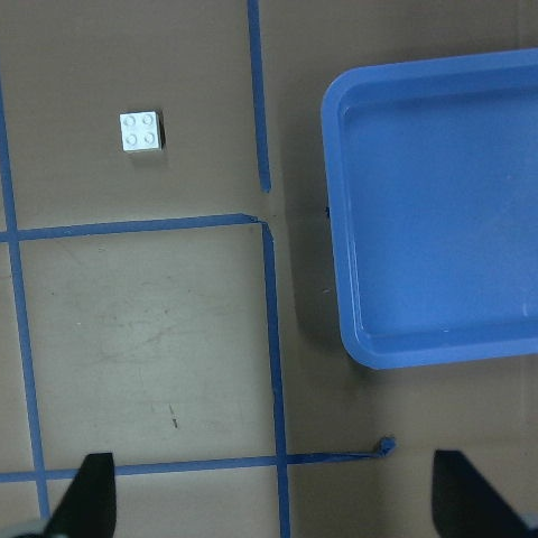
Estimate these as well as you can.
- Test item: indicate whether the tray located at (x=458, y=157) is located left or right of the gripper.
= right
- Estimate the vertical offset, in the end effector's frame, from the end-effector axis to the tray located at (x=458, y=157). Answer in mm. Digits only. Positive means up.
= 128
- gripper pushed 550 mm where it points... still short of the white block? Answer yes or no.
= No.
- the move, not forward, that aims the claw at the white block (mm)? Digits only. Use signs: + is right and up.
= [-99, 154]
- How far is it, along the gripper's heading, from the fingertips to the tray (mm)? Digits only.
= 333
